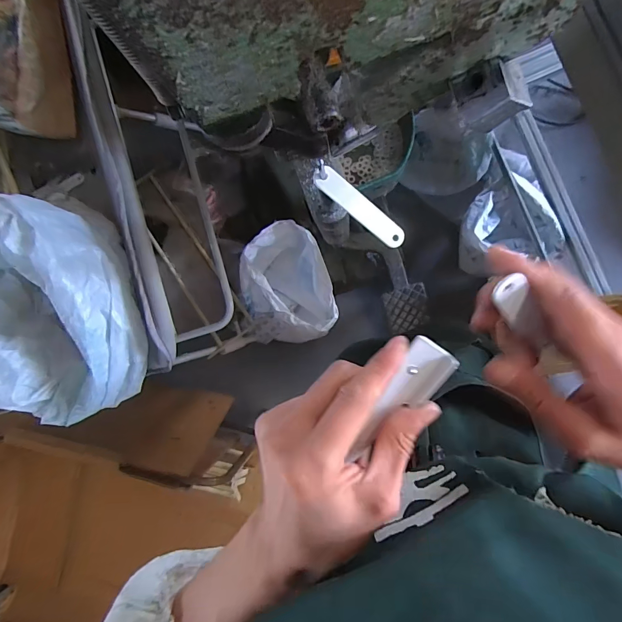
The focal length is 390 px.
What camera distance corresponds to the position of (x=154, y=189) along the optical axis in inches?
52.05

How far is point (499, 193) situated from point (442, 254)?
0.249 metres

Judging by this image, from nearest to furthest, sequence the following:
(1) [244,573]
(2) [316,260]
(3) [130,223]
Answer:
(1) [244,573] < (3) [130,223] < (2) [316,260]

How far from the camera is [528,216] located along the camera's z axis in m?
1.127

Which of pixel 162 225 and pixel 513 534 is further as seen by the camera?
pixel 162 225

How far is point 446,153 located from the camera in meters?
1.246

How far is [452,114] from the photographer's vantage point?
1171mm

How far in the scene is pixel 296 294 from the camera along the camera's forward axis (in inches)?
46.60

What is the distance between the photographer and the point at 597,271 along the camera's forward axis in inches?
44.13

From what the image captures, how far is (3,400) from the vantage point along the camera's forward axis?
50.2 cm

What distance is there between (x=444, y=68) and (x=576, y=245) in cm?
121.2

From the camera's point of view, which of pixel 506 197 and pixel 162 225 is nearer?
pixel 506 197

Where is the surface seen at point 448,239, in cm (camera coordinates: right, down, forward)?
(43.2, -22.5, 121.4)

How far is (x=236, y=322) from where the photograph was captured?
1.183m

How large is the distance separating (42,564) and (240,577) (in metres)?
1.466

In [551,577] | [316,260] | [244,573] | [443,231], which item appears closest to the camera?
[551,577]

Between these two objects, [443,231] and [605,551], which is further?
[443,231]

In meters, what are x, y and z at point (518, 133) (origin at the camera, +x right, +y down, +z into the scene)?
(0.656, -0.563, 1.223)

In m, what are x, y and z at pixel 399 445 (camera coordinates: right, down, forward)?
(0.046, 0.070, 0.201)

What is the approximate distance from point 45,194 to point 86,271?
11.82 inches

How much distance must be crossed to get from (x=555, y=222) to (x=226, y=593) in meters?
1.252

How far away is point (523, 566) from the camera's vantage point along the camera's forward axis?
0.158 meters

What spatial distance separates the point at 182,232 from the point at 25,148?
22.66 inches
